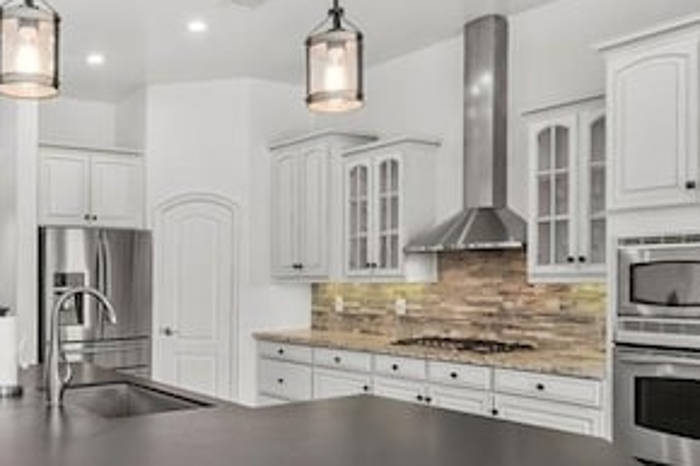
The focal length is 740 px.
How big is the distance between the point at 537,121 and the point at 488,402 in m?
1.59

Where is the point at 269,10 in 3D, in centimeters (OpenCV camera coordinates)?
(-52, -135, 459)

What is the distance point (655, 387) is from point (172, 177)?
3798 mm

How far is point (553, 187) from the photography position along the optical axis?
4.44 metres

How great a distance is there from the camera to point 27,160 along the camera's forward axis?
17.5 ft

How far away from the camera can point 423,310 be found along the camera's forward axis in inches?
212

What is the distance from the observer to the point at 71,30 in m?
4.65

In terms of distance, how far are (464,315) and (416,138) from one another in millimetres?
1234

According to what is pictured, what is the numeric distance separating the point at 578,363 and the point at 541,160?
3.84ft

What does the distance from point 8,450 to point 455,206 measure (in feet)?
13.0

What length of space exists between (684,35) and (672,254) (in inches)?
37.9

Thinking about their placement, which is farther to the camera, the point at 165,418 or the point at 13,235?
the point at 13,235

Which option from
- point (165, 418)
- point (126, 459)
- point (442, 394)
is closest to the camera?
point (126, 459)

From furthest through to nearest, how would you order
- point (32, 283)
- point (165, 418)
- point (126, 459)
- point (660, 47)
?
point (32, 283)
point (660, 47)
point (165, 418)
point (126, 459)

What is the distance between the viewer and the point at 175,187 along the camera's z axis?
5935mm

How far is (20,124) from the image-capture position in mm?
5323

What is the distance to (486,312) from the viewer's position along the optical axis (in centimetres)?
503

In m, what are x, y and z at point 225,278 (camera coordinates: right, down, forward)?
(-1.02, 0.37, 5.87)

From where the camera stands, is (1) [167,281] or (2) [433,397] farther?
(1) [167,281]

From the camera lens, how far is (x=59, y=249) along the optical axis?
530 cm

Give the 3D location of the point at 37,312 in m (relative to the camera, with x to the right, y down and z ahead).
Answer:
(-2.38, 0.60, 5.26)

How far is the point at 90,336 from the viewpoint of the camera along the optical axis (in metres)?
5.35

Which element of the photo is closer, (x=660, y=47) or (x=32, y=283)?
(x=660, y=47)
